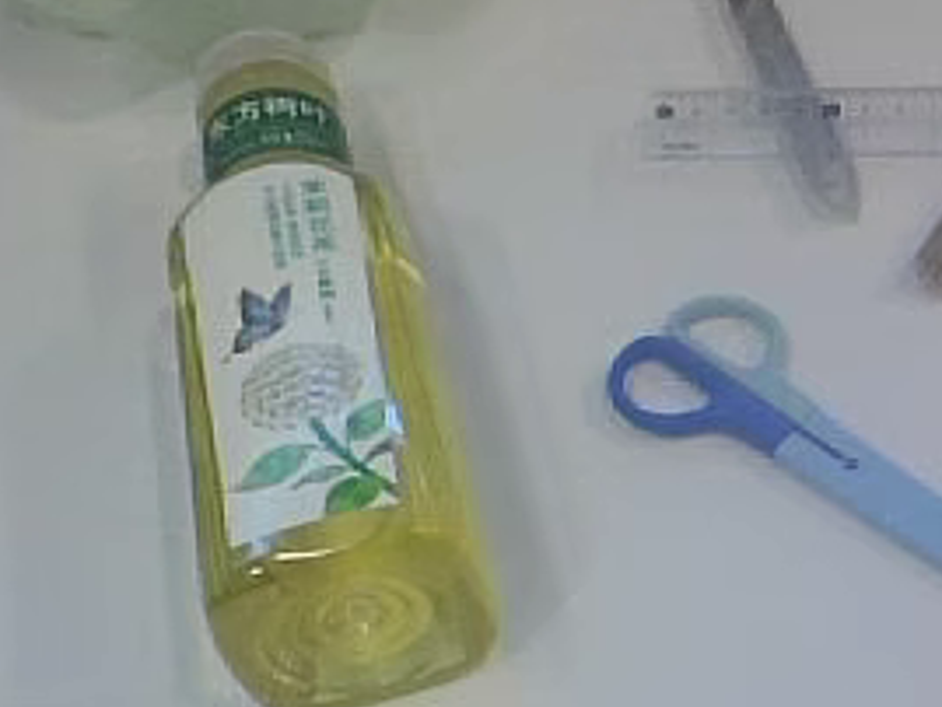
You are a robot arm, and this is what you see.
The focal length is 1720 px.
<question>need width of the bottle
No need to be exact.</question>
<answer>Roughly 0.06 m</answer>
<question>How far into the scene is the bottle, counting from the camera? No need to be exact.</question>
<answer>Roughly 0.39 m</answer>
